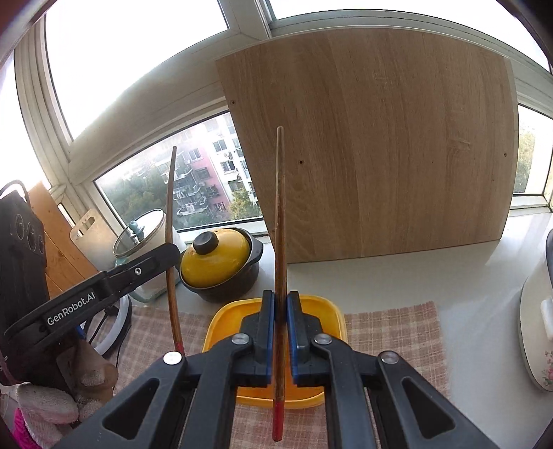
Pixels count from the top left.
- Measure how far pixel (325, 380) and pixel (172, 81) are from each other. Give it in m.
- about 0.455 m
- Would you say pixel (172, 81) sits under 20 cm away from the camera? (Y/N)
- N
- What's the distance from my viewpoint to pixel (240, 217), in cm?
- about 58.6 cm
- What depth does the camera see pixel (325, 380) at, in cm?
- about 6.2 cm
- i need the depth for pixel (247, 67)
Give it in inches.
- about 10.4 in
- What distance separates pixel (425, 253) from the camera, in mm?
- about 370 mm
